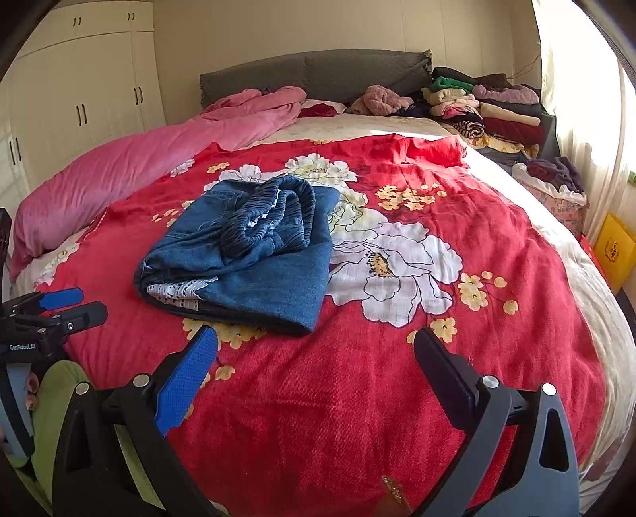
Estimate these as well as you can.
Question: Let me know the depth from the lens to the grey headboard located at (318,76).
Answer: That's 1614 millimeters.

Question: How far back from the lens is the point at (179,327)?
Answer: It's 190 millimeters away.

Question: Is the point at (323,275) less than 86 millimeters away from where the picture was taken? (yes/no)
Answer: no

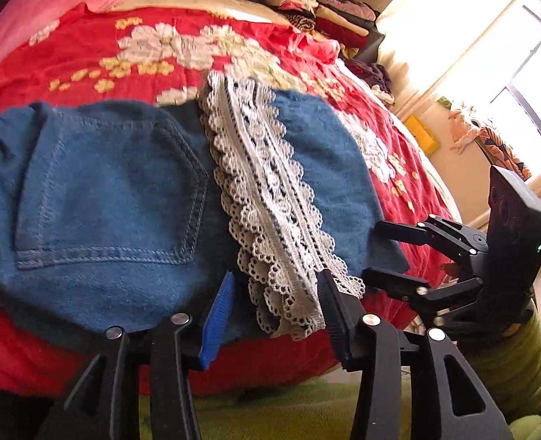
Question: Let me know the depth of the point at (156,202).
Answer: That's 122 millimeters.

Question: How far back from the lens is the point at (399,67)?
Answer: It's 1355 millimeters away.

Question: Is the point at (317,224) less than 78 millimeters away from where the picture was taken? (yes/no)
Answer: no

